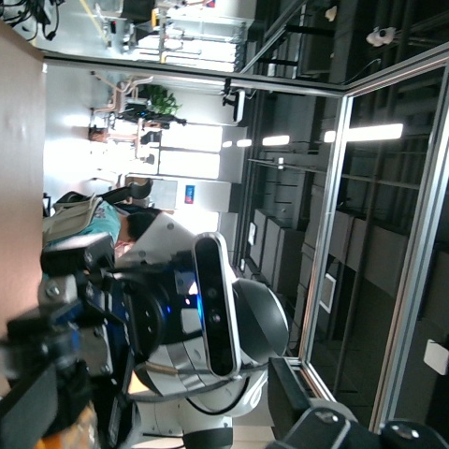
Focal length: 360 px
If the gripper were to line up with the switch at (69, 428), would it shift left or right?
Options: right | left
left
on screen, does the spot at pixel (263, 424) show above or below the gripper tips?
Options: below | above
below
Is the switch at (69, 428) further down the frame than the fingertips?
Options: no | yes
yes
